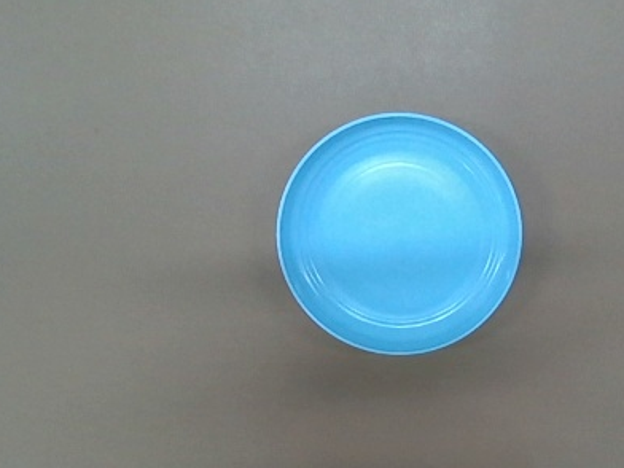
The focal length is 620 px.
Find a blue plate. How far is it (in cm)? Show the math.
Pixel: (401, 230)
Edges: (277, 234), (521, 234)
Size in the image = 521 − 277 = 244 px
Real size ≈ 19.6 cm
Depth = focal length × real size ÷ size in the image = 620 × 19.6 ÷ 244 = 49.8 cm
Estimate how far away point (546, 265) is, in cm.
52.8
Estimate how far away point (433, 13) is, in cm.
47.6
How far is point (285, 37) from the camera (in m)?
0.479
